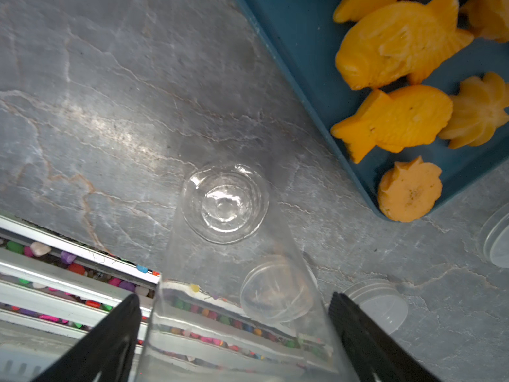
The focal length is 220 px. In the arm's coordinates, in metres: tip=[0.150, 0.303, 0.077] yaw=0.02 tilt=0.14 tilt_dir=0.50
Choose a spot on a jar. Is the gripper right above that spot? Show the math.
Jar: pixel (225, 202)
Spot straight below the gripper: (225, 220)
Gap right in the picture ≈ 0.001 m
Gap up in the picture ≈ 0.013 m
Picture right, in the arm's axes = (cos(yaw), sin(yaw)) = (cos(0.02), sin(0.02)) = (1.000, 0.020)
Picture up, in the arm's axes = (-sin(yaw), cos(yaw)) = (-0.020, 1.000)
Move = gap right · picture right + gap up · picture up = 0.001 · (1.000, 0.020) + 0.013 · (-0.020, 1.000) = (0.001, 0.013) m
Goal = tip + move = (0.150, 0.303) + (0.001, 0.013) = (0.151, 0.316) m
Distance to move = √(0.001² + 0.013²) = 0.013 m
Lined up (within 0.02 m)? 0.013 < 0.02, so yes
